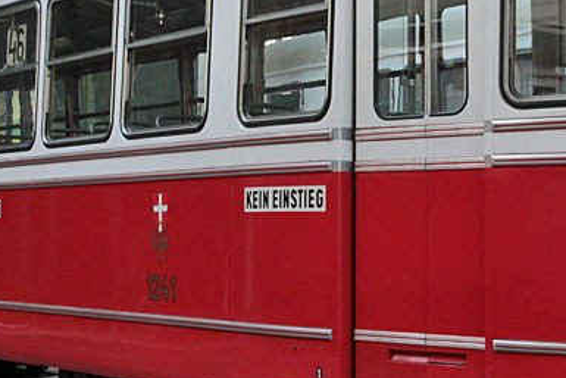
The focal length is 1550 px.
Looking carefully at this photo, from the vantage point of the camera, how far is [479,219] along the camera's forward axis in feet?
25.2

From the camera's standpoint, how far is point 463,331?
25.3ft

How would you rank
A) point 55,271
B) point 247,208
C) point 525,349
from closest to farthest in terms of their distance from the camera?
point 525,349 → point 247,208 → point 55,271

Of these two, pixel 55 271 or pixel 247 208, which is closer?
pixel 247 208

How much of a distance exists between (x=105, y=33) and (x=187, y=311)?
2158 mm

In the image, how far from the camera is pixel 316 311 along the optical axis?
8.47 m

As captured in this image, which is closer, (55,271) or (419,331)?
(419,331)

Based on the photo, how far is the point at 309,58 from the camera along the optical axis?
28.5 feet

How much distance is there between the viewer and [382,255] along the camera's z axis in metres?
8.14

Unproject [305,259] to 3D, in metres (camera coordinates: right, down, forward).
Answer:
(0.12, 0.39, 8.57)

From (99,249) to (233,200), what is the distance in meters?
1.72

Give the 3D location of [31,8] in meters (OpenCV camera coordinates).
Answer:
(-1.86, -1.34, 11.58)

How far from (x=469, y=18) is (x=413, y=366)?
180 centimetres

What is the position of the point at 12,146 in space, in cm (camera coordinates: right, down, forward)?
(-203, -32, 1176)

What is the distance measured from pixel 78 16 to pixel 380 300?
385 centimetres

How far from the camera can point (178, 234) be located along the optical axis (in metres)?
9.69

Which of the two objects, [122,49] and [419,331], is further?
[122,49]

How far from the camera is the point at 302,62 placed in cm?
876

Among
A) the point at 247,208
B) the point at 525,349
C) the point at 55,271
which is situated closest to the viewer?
the point at 525,349

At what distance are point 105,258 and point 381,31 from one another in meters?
3.15

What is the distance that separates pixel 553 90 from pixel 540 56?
19 cm

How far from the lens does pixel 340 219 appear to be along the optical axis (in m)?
8.34

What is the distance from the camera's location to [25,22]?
11.7 metres
